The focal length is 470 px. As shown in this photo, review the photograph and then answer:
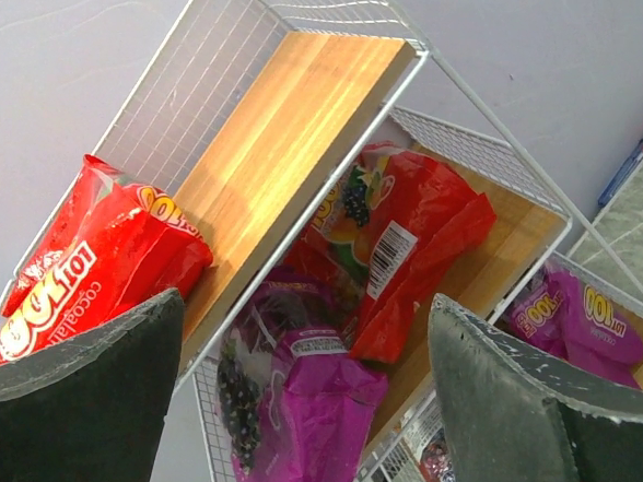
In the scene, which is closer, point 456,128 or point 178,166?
point 456,128

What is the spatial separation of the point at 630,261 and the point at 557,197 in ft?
0.957

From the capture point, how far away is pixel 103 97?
1.186ft

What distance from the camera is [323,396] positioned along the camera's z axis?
266 millimetres

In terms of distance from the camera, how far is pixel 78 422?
0.084m

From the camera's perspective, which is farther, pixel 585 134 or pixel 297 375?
pixel 585 134

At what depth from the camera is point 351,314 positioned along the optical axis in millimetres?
321

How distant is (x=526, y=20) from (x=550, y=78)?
7.1 centimetres

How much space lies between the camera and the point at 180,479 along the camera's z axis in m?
0.529

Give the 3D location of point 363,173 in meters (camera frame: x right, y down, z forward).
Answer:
(0.033, -0.053, 0.370)

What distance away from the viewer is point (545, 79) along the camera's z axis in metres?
0.490

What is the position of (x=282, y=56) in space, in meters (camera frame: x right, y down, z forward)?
(-0.029, -0.137, 0.351)

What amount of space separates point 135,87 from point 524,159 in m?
0.279

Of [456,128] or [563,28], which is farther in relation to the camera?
[563,28]

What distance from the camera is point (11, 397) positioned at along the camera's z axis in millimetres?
68

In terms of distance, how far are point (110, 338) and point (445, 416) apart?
0.086 meters

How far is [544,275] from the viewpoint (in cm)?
41.6
